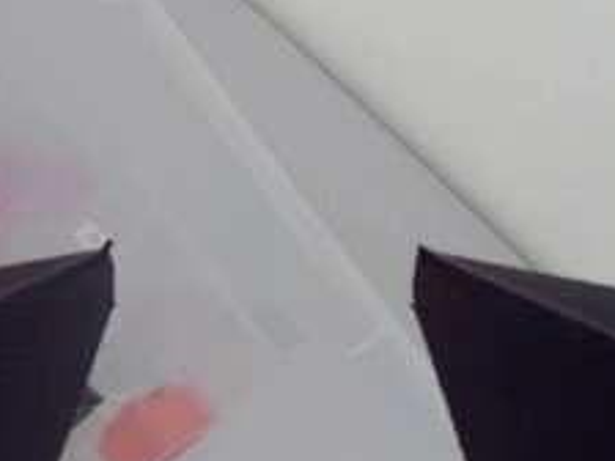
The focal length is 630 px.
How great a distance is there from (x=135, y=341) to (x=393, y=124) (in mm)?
346

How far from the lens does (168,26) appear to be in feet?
0.631

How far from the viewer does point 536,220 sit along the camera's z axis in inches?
20.08

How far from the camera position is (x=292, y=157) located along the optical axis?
1.464 ft

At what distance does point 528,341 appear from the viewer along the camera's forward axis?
8.0 centimetres

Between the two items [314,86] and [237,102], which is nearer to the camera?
[237,102]

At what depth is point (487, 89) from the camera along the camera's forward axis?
465 mm

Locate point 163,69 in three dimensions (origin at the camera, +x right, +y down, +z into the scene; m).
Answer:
(-0.046, -0.050, 0.190)

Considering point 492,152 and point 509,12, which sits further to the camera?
point 492,152

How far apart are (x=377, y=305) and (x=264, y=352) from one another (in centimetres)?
4.2

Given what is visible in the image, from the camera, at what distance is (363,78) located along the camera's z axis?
51.4cm

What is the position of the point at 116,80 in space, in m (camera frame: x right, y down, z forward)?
(-0.065, -0.050, 0.202)

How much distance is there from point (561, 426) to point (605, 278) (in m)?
0.497

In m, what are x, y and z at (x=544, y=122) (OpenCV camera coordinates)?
(0.186, -0.078, 0.457)

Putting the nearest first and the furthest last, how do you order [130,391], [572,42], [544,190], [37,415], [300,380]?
[37,415], [300,380], [130,391], [572,42], [544,190]

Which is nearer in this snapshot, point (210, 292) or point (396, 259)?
point (210, 292)

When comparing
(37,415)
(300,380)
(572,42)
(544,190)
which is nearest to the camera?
(37,415)

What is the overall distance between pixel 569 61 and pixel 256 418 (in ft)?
1.146

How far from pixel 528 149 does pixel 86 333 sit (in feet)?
1.449

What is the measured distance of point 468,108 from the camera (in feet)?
1.585

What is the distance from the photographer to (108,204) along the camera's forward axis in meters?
0.220

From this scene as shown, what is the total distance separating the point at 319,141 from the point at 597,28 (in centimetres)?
22.4

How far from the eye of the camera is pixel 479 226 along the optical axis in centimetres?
51.8
